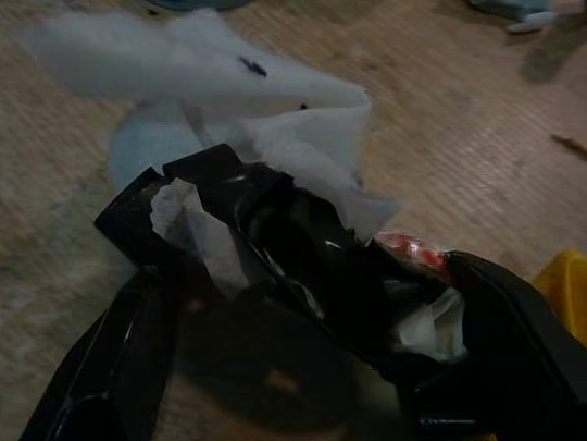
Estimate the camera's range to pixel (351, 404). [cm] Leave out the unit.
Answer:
10.6
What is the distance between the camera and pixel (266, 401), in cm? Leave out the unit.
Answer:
10.3
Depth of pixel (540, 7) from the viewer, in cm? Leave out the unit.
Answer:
18.2
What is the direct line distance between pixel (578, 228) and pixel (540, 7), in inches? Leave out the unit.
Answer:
3.9
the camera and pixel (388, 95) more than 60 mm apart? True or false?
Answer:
true
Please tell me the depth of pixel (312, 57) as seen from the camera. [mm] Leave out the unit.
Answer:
161
